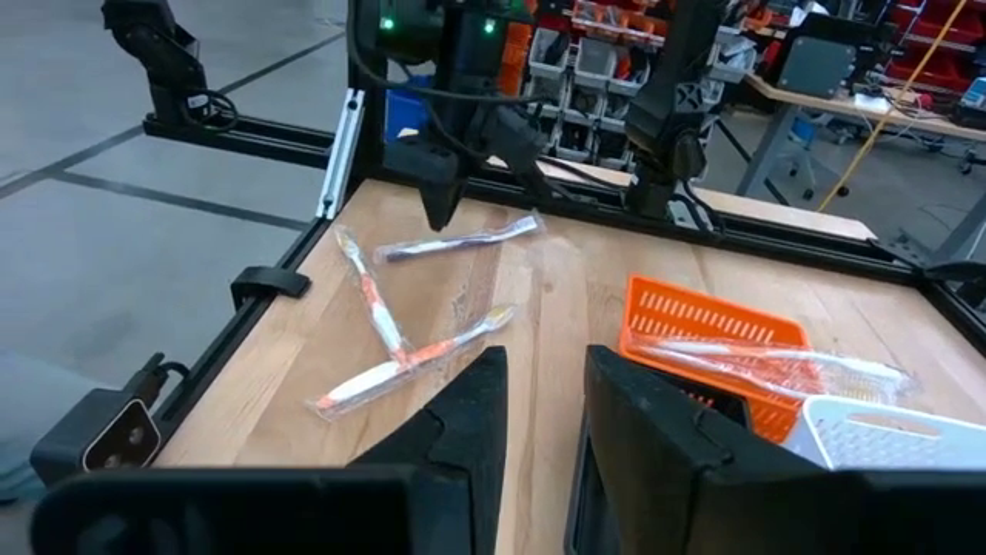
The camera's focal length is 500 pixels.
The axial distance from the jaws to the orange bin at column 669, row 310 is 30.9 cm.
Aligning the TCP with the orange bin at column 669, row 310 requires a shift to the right.
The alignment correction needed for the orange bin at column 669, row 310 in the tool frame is 14.3 cm to the right and 12.6 cm down.
